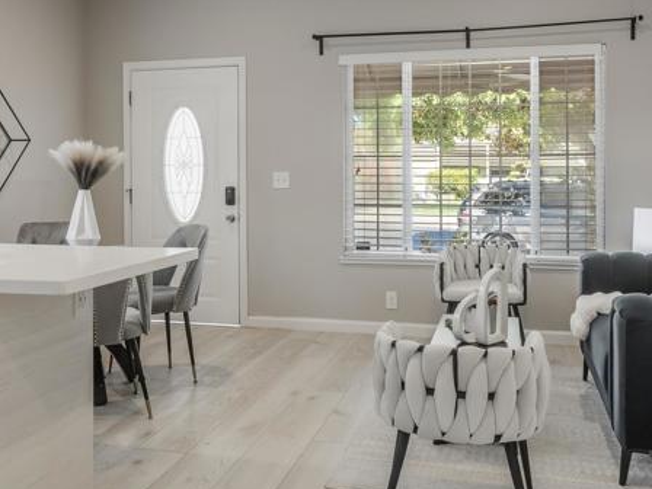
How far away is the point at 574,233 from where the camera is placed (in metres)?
5.58

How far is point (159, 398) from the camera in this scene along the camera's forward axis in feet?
13.9

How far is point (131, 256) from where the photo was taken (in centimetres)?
267

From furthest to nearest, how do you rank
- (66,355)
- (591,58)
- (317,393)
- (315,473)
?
(591,58), (317,393), (315,473), (66,355)

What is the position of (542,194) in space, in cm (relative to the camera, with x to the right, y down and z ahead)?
(143, -35, 560)

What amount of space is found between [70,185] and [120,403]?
98.3 inches

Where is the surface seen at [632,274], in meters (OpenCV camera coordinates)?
(1.67, 0.15, 4.66)

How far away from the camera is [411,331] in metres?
5.66

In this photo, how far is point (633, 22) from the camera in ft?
17.5

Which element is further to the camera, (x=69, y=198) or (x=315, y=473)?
(x=69, y=198)

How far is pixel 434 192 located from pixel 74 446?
3603 millimetres

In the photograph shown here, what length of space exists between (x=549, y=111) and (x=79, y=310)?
3.83 metres

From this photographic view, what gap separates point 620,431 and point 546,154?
2.72 meters

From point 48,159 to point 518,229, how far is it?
11.0 feet

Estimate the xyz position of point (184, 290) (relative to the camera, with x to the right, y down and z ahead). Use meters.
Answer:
(-0.78, 0.24, 4.44)

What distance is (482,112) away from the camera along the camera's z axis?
5.66 m

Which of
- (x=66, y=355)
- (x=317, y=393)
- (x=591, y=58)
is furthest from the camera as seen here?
(x=591, y=58)

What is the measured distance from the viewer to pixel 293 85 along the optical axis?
5.92 m

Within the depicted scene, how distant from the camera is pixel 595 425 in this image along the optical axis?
393cm

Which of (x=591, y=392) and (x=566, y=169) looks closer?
(x=591, y=392)

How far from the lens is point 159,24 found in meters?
6.15

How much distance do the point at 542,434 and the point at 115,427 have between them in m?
1.93
